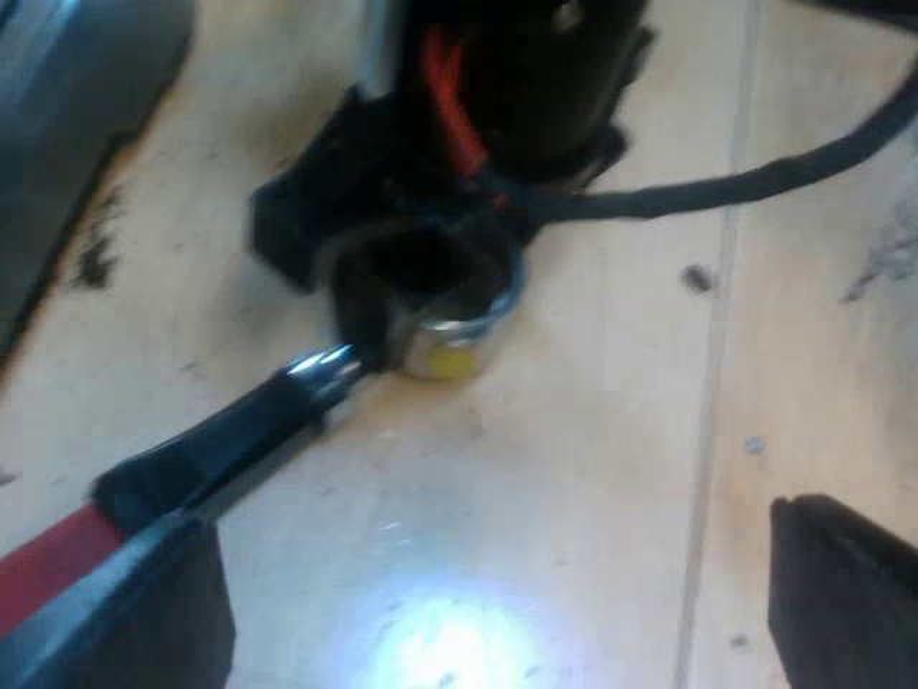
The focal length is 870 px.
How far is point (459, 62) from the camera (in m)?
0.210
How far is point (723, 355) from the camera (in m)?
0.336
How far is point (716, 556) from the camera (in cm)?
29.9
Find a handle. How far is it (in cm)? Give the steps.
Position in the image: (187, 470)
Opposite edges: (107, 514), (361, 365)
Size in pixels = √((361 − 107)² + (514 − 365)²) = 294 px
Actual size ≈ 9.1 cm
Distance = focal length × actual size ÷ size in pixels = 870 × 9.1 ÷ 294 = 26.9 cm
